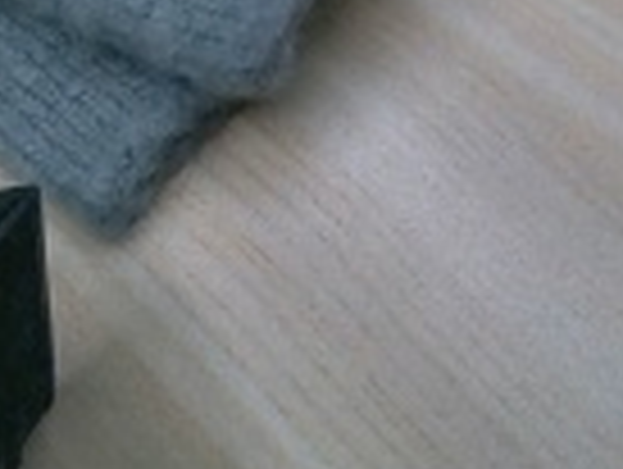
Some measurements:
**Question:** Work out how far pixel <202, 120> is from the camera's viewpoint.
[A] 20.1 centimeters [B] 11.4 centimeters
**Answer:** B

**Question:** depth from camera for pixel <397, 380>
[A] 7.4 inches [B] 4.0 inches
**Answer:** B

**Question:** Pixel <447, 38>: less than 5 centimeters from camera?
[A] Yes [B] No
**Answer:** B

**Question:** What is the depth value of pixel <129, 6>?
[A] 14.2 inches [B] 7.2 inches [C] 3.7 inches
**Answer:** C

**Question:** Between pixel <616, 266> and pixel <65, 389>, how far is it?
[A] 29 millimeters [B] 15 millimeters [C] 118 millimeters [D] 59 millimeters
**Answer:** D

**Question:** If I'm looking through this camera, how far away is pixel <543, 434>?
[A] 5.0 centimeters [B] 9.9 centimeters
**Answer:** B

